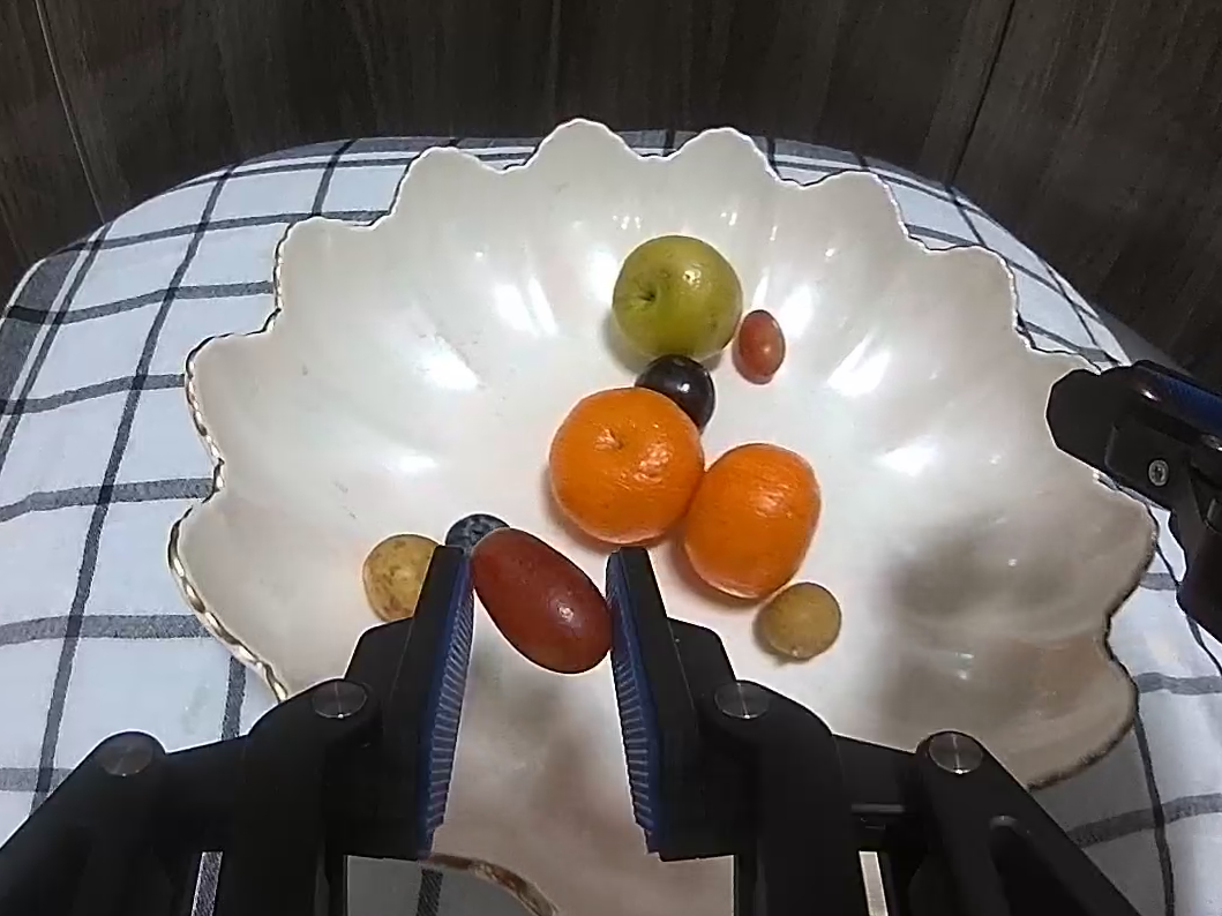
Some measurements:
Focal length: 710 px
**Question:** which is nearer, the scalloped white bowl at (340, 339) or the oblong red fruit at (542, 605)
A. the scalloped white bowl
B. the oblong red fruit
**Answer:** B

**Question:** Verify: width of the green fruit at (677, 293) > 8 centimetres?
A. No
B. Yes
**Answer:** A

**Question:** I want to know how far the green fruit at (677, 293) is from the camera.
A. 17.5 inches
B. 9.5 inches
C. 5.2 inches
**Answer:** B

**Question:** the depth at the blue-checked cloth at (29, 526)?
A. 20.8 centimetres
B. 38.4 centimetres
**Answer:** A

